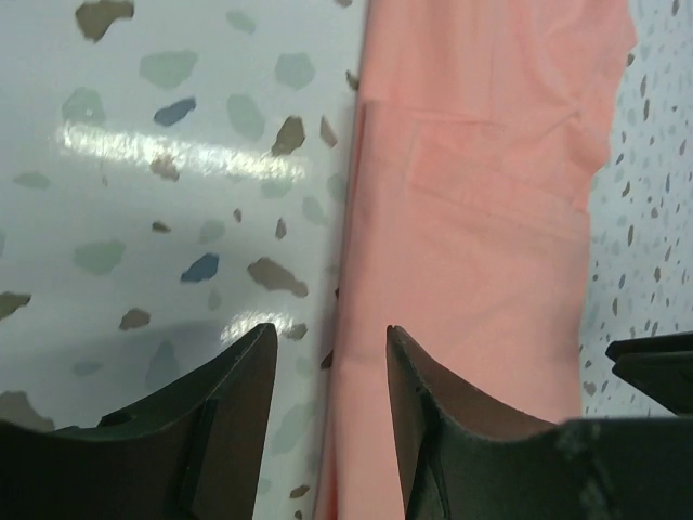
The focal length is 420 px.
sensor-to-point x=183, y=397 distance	8.3 centimeters
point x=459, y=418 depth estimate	7.1 centimeters
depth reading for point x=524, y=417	7.3 centimeters
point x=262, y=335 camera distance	12.7 centimeters
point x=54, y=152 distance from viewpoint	13.0 centimeters
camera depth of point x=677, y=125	45.0 centimeters
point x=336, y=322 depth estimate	20.1 centimeters
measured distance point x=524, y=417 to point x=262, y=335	7.9 centimeters
